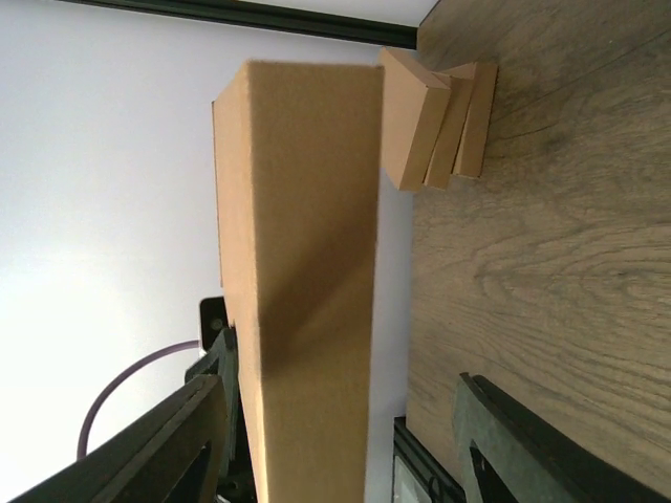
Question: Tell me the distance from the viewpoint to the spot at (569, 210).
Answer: The spot at (569, 210) sits about 37 centimetres away.

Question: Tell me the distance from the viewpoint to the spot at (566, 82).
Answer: The spot at (566, 82) sits about 38 centimetres away.

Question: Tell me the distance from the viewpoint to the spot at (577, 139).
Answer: The spot at (577, 139) sits about 36 centimetres away.

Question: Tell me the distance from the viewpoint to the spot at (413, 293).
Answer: The spot at (413, 293) sits about 71 centimetres away.

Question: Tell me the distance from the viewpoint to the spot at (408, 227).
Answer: The spot at (408, 227) sits about 79 centimetres away.

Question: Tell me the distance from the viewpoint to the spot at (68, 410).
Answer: The spot at (68, 410) sits about 66 centimetres away.

